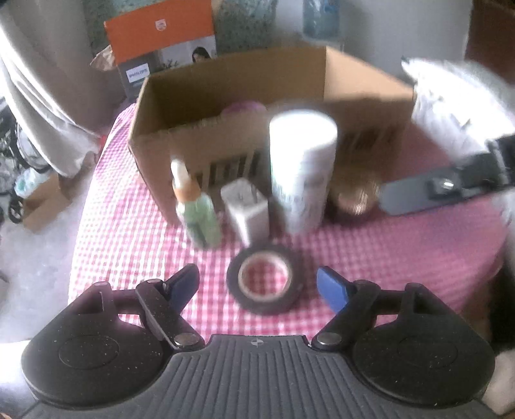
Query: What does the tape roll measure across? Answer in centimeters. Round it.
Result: It's about 6 cm across.
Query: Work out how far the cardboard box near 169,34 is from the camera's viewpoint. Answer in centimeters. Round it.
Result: It's roughly 67 cm from the lens.
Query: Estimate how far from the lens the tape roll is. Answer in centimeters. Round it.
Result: 18 cm.
